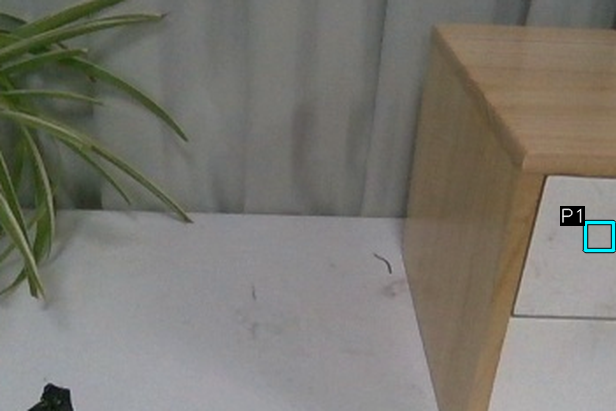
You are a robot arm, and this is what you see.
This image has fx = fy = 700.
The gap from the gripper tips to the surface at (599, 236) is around 27.8 cm.
